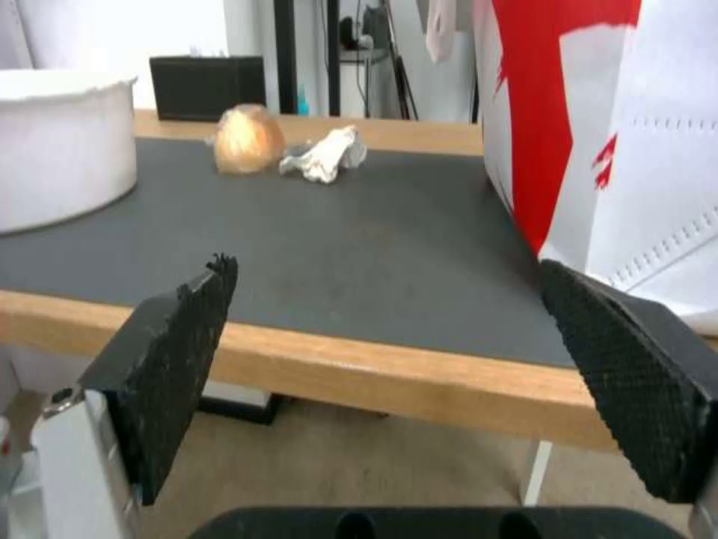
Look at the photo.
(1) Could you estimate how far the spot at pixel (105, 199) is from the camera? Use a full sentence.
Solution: From where the picture was taken, the spot at pixel (105, 199) is about 38.0 cm away.
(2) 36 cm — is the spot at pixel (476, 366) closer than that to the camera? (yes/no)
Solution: yes
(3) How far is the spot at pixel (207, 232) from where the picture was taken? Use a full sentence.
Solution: The image puts the spot at pixel (207, 232) at a depth of 34.3 cm.
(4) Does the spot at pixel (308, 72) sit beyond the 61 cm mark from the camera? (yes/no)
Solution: yes
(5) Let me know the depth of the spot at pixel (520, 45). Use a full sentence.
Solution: The camera is separated from the spot at pixel (520, 45) by 24.5 cm.
